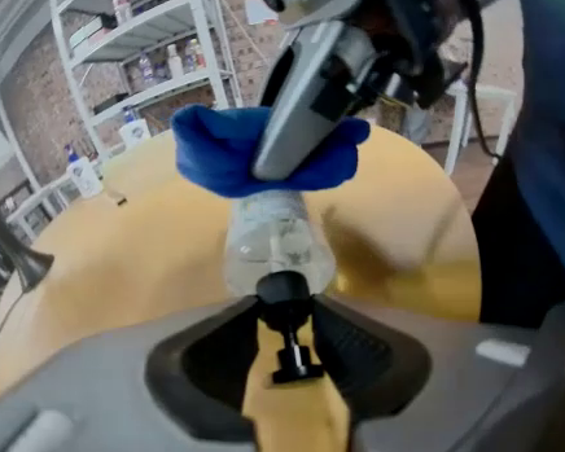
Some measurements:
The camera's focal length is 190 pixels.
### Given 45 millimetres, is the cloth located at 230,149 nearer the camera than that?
No

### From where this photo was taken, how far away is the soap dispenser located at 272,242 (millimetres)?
Roughly 116 millimetres

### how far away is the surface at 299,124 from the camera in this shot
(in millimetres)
Roughly 91 millimetres

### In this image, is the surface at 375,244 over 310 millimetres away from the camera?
No

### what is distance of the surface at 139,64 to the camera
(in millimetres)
Roughly 1045 millimetres

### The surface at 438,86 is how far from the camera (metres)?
Roughly 0.088 metres

